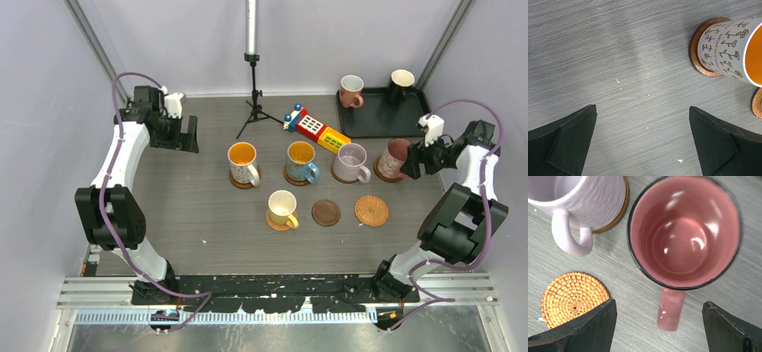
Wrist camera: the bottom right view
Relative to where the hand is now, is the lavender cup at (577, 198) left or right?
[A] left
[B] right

A

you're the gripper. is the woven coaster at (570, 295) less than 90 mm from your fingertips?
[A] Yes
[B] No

B

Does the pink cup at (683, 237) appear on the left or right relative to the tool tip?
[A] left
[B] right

B

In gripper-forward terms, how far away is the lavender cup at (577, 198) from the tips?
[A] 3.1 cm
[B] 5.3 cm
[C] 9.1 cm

C

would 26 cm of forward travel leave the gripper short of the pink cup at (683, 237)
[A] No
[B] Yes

A

